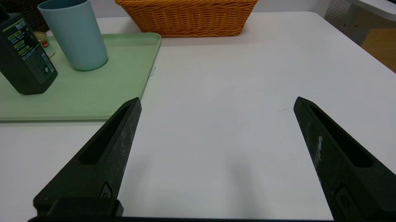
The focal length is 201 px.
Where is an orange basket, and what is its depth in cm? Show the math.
Location: (188, 16)
Edge pixels: (131, 18), (247, 18)
Size in the image = 247 - 131 = 116 px
True size ≈ 24.3 cm
Depth = focal length · true size / size in the image = 201 · 24.3 / 116 = 42.1 cm
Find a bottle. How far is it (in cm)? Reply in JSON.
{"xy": [25, 58], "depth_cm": 27.9}
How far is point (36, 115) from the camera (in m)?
0.28
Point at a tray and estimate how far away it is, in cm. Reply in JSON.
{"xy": [93, 93], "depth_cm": 31.1}
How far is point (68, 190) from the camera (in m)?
0.06
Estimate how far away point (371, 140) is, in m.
0.23
